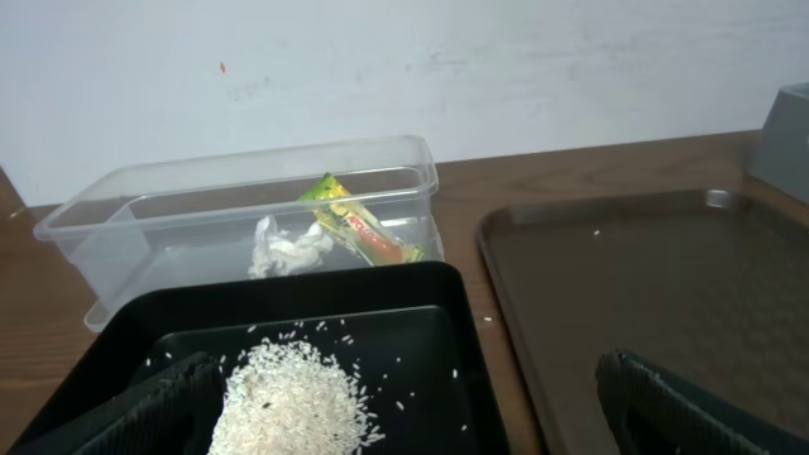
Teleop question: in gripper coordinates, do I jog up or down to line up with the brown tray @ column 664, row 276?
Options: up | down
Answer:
down
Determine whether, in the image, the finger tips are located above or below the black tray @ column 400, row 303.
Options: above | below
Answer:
below
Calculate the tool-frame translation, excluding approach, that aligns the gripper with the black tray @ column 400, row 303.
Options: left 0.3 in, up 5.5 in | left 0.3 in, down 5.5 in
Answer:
left 0.3 in, down 5.5 in
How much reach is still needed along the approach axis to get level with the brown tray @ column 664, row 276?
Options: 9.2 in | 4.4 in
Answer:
9.2 in
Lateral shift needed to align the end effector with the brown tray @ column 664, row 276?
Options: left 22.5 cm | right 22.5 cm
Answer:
right 22.5 cm
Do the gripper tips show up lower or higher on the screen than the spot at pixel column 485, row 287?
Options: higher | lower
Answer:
lower
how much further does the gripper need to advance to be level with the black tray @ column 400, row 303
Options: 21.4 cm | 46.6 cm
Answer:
21.4 cm
